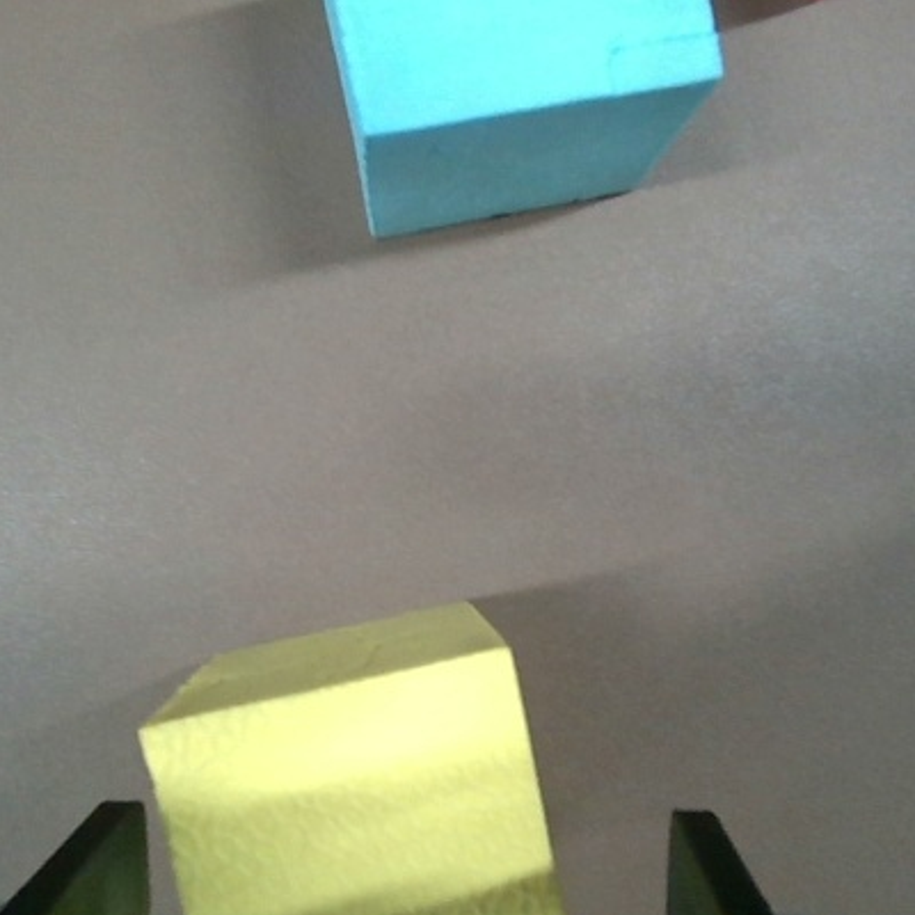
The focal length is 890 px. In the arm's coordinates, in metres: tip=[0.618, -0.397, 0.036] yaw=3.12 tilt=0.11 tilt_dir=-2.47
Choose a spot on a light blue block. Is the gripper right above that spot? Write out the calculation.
Light blue block: pixel (515, 90)
Where the gripper would land: (408, 855)
Gap right in the image: about 0.019 m
Gap up in the image: about 0.132 m
Image right, in the arm's axes = (cos(yaw), sin(yaw)) = (cos(3.12), sin(3.12)) = (-1.000, 0.022)
Image up, in the arm's axes = (-sin(yaw), cos(yaw)) = (-0.022, -1.000)
Move = gap right * image right + gap up * image up = 0.019 * (-1.000, 0.022) + 0.132 * (-0.022, -1.000) = (-0.022, -0.132) m
New position = tip + move = (0.618, -0.397) + (-0.022, -0.132) = (0.596, -0.529) m
Distance to move = sqrt((-0.022)^2 + (-0.132)^2) = 0.134 m
Lined up (within 0.02 m)? 0.134 >= 0.02, so no
